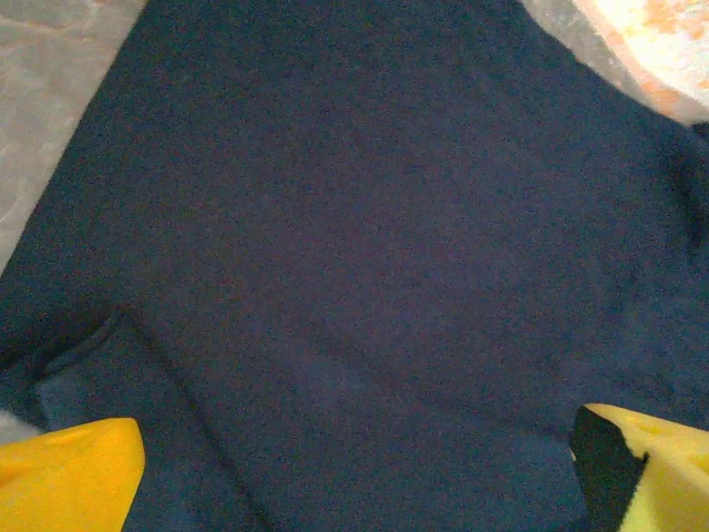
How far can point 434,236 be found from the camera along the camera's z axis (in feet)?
0.948

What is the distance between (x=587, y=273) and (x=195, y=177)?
0.972 ft

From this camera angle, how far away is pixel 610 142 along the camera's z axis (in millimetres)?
343

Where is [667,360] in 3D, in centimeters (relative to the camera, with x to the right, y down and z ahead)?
(28.2, 8.3, 38.2)

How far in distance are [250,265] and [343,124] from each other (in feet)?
0.331

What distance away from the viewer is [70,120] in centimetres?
21.1

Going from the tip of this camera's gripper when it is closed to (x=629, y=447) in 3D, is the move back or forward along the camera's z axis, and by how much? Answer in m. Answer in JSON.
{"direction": "back", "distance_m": 0.019}

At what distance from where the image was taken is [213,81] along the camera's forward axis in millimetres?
234

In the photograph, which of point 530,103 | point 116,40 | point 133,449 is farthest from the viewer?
point 530,103

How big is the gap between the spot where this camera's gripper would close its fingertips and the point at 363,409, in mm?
191

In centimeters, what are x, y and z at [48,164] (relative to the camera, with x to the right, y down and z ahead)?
(-14.5, -5.0, 20.9)

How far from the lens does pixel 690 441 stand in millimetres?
72

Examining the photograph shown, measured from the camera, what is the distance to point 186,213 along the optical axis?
0.762 ft

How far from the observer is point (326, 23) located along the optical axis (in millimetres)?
255

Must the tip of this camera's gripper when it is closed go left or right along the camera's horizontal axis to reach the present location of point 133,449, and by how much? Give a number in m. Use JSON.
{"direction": "left", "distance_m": 0.047}

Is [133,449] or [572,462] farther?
[572,462]

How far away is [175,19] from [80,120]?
0.236ft

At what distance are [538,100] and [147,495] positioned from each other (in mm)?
352

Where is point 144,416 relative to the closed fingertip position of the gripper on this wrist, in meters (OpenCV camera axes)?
(-0.105, 0.041, 0.126)

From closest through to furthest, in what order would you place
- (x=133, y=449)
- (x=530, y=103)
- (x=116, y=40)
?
(x=133, y=449), (x=116, y=40), (x=530, y=103)

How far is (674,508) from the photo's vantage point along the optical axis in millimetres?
65

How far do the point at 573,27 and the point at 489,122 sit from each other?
0.110 metres

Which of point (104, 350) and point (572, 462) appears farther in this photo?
point (572, 462)

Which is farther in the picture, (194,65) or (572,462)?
(572,462)

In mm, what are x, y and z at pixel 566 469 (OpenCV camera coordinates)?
(172, 160, 342)

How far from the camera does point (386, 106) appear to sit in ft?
0.890

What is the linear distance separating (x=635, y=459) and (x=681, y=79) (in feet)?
1.327
